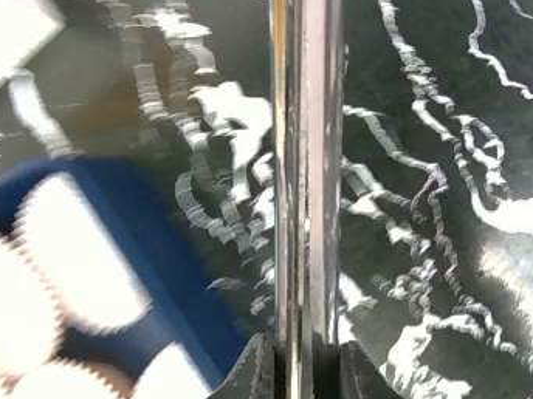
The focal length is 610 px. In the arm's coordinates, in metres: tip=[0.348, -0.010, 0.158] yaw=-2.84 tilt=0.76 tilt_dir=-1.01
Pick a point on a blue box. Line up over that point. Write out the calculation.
Blue box: at (189, 316)
Spot straight below the gripper: (387, 270)
Gap right in the image ≈ -0.084 m
Gap up in the image ≈ -0.017 m
Image right, in the arm's axes = (cos(yaw), sin(yaw)) = (cos(-2.84), sin(-2.84)) = (-0.955, -0.297)
Image up, in the arm's axes = (-sin(yaw), cos(yaw)) = (0.297, -0.955)
Move = gap right · image right + gap up · image up = -0.084 · (-0.955, -0.297) + (-0.017) · (0.297, -0.955) = (0.075, 0.041) m
Target = tip + move = (0.348, -0.010) + (0.075, 0.041) = (0.423, 0.031) m
Length of the move = √(0.075² + 0.041²) = 0.085 m
Lined up already (within 0.02 m)? 0.085 ≥ 0.02, so no
